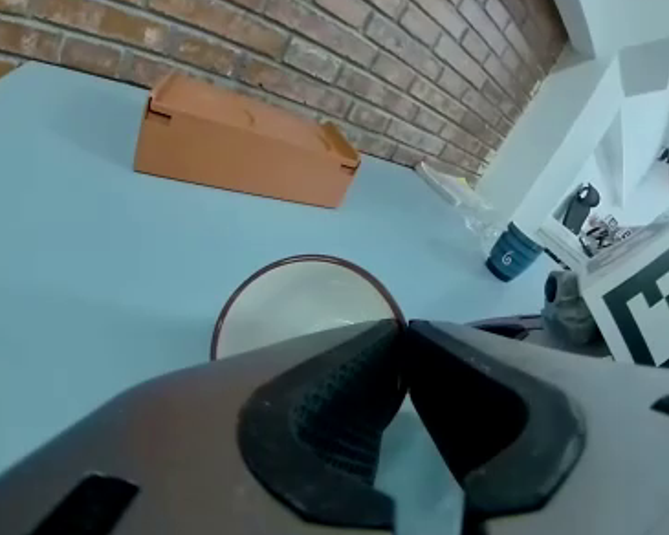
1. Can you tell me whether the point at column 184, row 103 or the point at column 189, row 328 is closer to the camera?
The point at column 189, row 328.
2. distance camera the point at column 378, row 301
Approx. 123 millimeters.
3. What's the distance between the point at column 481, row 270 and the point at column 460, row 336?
Approx. 390 millimeters.
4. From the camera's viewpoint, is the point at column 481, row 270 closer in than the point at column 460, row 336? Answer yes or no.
No.
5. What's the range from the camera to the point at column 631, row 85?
Approx. 518 millimeters.
